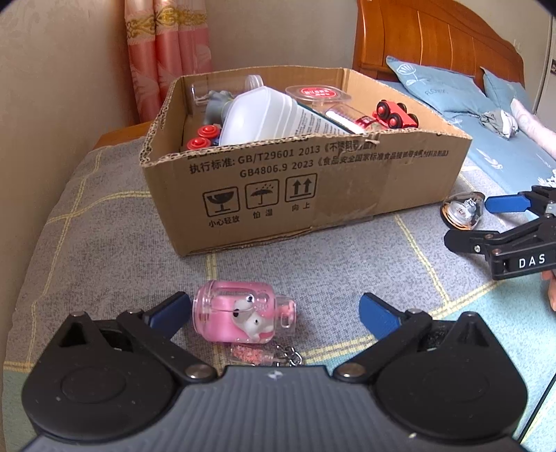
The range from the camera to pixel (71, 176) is 0.25 m.
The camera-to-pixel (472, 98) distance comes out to 0.88 m.
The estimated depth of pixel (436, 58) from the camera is 0.97 m.
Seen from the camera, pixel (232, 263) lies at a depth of 0.17 m.
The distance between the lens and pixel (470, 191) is 0.24 m.
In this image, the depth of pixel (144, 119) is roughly 0.53 m.
